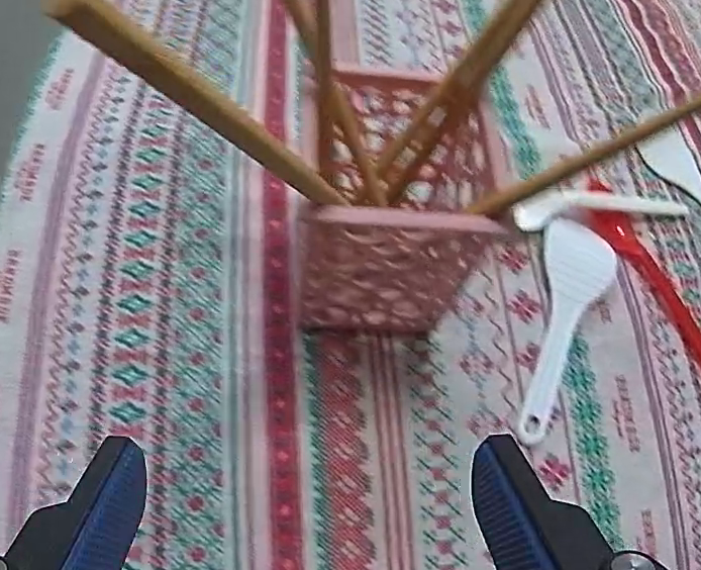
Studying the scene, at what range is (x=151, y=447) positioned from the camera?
10.14 inches

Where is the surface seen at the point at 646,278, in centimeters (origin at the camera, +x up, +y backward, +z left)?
(0.4, -33.7, -17.5)

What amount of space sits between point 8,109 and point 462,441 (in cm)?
70.3

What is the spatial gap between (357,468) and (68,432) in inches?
5.17

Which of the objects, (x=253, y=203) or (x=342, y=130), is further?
(x=253, y=203)

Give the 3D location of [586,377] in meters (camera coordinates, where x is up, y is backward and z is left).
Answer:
(-0.047, -0.304, -0.123)

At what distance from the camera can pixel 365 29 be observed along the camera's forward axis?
414 mm

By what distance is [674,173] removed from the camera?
1.241 feet

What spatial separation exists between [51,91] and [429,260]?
0.273 metres

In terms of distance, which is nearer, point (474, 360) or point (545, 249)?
point (474, 360)

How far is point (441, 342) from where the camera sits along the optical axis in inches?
11.91

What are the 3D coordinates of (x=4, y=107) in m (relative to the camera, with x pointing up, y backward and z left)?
(0.225, -0.670, 0.431)

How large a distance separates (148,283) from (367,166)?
4.87 inches

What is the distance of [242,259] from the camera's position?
0.309m

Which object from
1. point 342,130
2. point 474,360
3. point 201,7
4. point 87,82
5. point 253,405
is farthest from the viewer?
point 201,7

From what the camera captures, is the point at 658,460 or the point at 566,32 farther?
the point at 566,32

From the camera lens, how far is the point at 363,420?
10.96 inches

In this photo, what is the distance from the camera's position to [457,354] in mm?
300

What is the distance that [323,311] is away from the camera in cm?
28.3

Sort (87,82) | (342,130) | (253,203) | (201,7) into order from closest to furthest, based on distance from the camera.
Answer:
1. (342,130)
2. (253,203)
3. (87,82)
4. (201,7)

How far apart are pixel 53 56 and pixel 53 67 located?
0.015m

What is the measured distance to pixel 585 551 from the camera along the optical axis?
0.081 m

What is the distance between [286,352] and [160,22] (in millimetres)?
262
